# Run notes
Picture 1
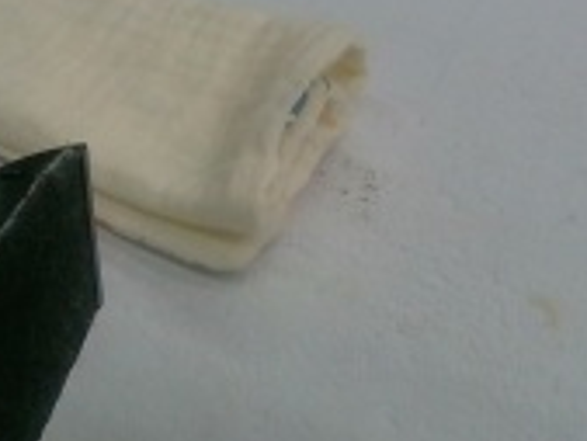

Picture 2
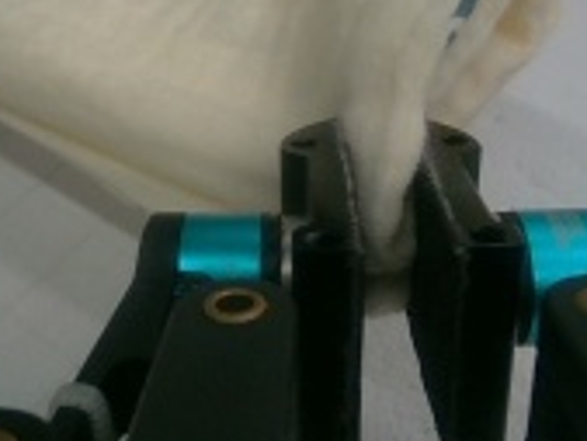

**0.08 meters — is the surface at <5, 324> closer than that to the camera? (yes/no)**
No

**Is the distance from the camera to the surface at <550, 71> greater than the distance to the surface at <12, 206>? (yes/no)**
Yes

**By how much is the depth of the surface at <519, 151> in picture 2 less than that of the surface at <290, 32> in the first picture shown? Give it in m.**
0.031 meters

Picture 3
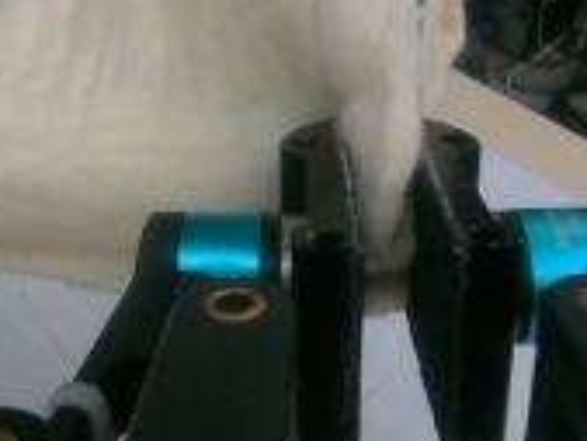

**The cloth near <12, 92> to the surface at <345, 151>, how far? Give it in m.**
0.082 meters

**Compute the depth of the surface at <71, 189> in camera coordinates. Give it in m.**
0.145 meters

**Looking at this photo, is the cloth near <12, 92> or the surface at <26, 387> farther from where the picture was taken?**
The surface at <26, 387>

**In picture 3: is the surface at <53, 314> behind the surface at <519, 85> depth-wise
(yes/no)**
No

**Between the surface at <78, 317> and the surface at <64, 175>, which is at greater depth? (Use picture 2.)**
The surface at <64, 175>

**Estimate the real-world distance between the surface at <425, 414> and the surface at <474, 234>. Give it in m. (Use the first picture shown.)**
0.056 meters

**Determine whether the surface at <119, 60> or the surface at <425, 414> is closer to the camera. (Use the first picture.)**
The surface at <425, 414>

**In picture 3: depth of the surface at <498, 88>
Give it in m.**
1.580 meters

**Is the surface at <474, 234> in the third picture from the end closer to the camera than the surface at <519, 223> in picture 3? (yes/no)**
No

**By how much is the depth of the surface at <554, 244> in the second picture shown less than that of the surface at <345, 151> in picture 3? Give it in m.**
0.024 meters

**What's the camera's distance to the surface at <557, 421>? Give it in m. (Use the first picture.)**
0.171 meters

